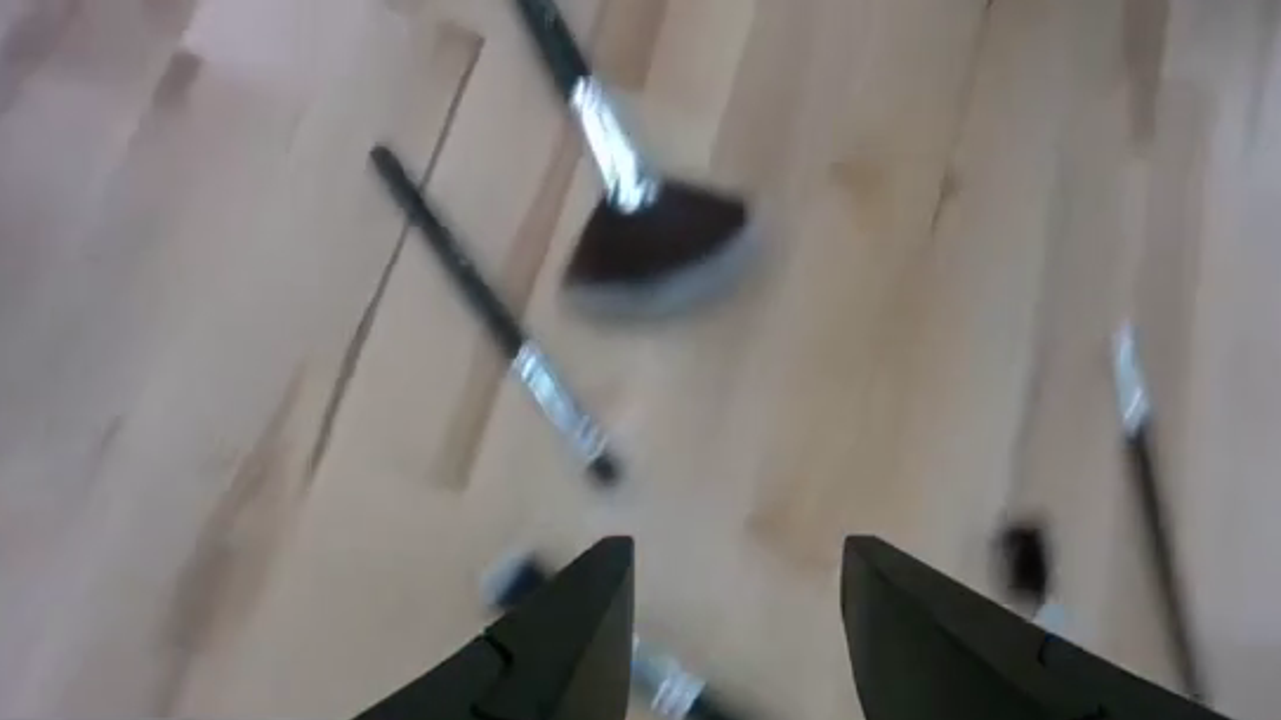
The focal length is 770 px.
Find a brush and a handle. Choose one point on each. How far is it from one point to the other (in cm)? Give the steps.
Brush: at (534, 369), depth ≈ 24.2 cm
Handle: at (555, 38), depth ≈ 26.2 cm
Difference in the image plane ≈ 11.6 cm
Depth difference = 26.2 − 24.2 = 2.0 cm
Straight-line distance = √(difference in the image plane² + depth difference²) = √(11.6² + 2.0²) = 11.8 cm
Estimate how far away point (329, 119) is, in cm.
24.7
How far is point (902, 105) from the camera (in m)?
0.29
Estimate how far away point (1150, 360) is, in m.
0.29
